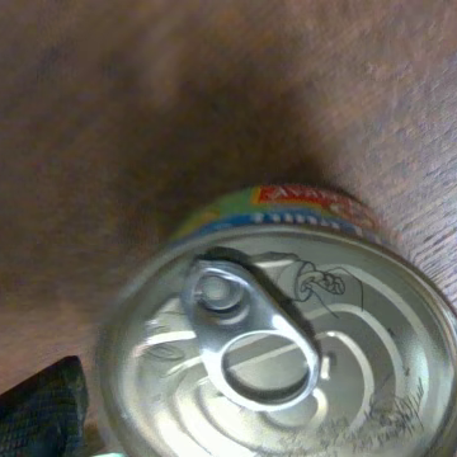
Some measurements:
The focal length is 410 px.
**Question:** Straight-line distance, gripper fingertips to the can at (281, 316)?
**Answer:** 27 millimeters

